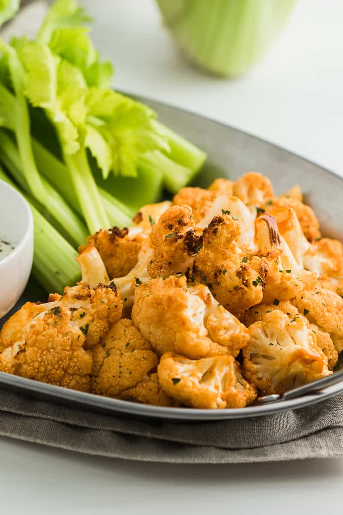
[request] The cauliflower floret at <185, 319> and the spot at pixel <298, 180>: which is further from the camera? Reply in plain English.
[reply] Of the two, the cauliflower floret at <185, 319> and the spot at pixel <298, 180>, the farther is the spot at pixel <298, 180>.
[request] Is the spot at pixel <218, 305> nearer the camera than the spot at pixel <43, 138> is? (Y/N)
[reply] Y
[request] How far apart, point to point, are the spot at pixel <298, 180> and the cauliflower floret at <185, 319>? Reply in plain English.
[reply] The spot at pixel <298, 180> and the cauliflower floret at <185, 319> are 16.6 cm apart.
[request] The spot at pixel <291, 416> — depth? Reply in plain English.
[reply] The estimated depth of the spot at pixel <291, 416> from the camera is 39.0 cm.
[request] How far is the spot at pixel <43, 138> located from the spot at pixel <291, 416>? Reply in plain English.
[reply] Going straight from the spot at pixel <43, 138> to the spot at pixel <291, 416> covers 22.6 cm.
